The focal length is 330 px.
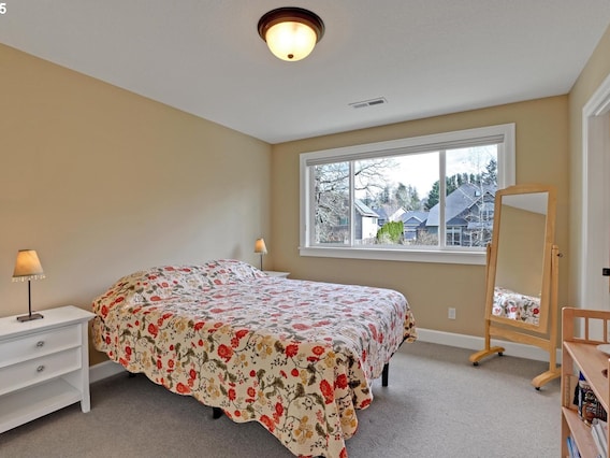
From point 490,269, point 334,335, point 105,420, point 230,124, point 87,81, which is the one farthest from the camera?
point 230,124

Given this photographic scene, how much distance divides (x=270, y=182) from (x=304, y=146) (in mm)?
720

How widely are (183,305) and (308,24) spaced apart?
2047 mm

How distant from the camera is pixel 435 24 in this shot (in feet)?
6.69

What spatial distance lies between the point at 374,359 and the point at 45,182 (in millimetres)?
2693

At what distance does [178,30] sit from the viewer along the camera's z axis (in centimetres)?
209

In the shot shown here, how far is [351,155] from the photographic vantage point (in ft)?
13.9

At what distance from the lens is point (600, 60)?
2218 mm

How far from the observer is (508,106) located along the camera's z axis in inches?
131

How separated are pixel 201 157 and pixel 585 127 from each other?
3.51 meters

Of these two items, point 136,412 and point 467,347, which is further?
point 467,347

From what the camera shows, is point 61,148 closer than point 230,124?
Yes

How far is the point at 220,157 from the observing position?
397 cm

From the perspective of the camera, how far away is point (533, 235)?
9.97 ft

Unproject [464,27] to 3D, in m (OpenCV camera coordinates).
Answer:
(0.99, -1.25, 2.07)

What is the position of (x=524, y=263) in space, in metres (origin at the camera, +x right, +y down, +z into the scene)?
(2.01, 0.32, 3.06)

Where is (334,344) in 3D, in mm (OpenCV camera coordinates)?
(148, 582, 1667)

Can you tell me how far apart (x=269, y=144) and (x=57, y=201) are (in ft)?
9.36

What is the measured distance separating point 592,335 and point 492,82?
83.8 inches

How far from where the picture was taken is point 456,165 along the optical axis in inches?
144

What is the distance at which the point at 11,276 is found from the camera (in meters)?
2.28

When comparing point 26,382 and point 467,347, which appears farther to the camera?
point 467,347

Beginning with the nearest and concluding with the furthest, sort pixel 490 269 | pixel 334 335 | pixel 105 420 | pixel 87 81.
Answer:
1. pixel 334 335
2. pixel 105 420
3. pixel 87 81
4. pixel 490 269
